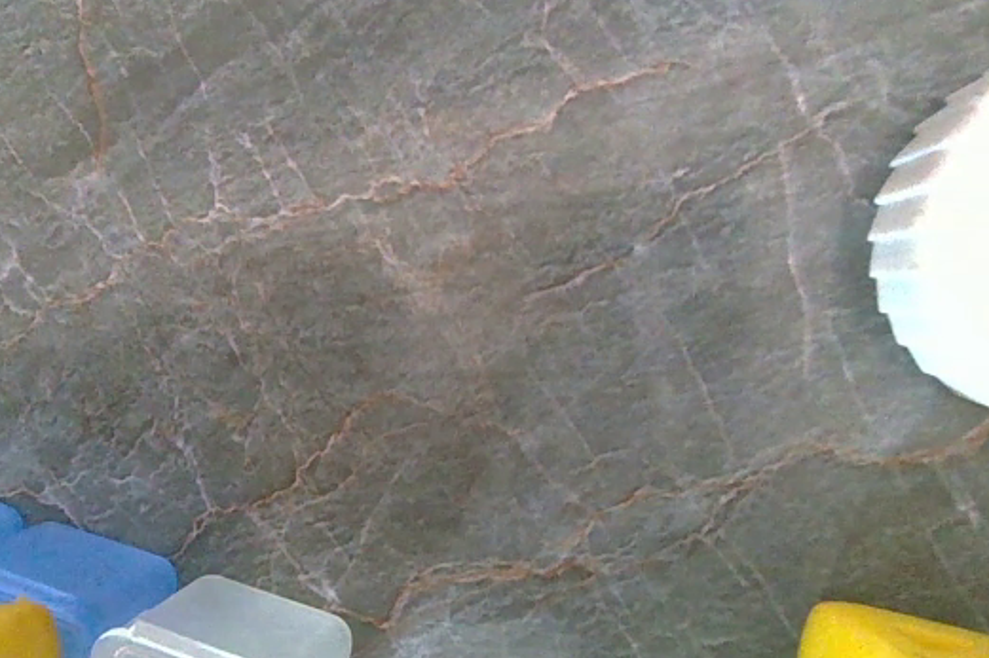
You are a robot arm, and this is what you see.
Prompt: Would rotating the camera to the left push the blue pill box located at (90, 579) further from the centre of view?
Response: No.

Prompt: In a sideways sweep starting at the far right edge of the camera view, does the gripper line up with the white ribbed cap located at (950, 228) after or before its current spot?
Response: Before.

